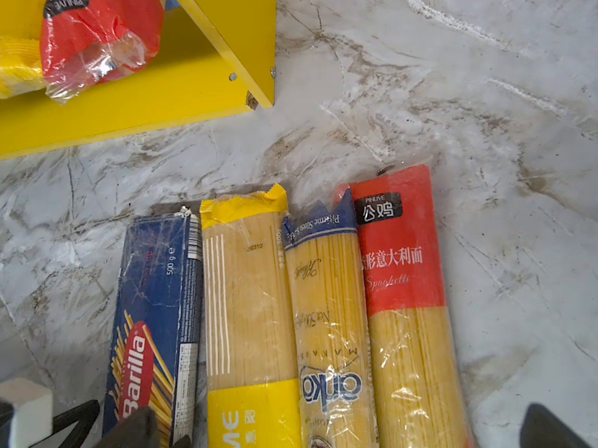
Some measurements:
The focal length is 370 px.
approach-axis distance from the jaw tips to the red pack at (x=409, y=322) - 0.14 metres
TCP lateral offset to the red pack - right: 0.05 metres
